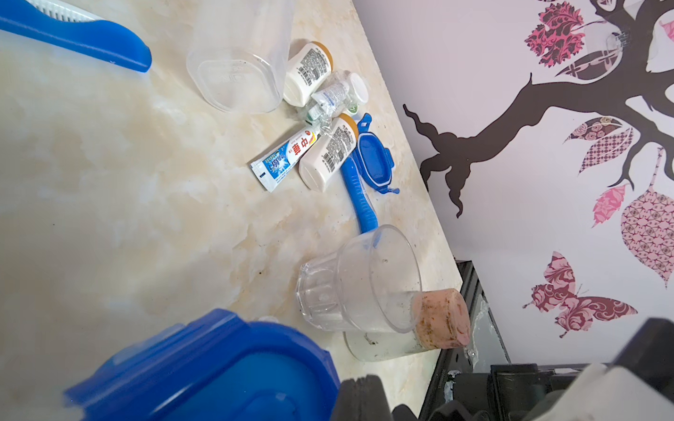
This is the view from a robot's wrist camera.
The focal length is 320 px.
does the spot at pixel (413, 193) exceed 100 cm in distance from the camera
Answer yes or no. Answer: No
Depth check: which is nearer the camera, the spot at pixel (69, 234) or the spot at pixel (119, 25)? Answer: The spot at pixel (69, 234)
From where the camera is, is the spot at pixel (283, 49) the more distant one compared to the spot at pixel (225, 305)? Answer yes or no. Answer: Yes
Tell me the distance from the viewpoint to the spot at pixel (348, 18). No need to be exact. Answer: 55 cm
Depth to the spot at pixel (334, 51), please. No need to be exact. Answer: 48 cm
Between the spot at pixel (119, 25) and the spot at pixel (413, 193), how far is it? No need to be exact. Answer: 45 cm
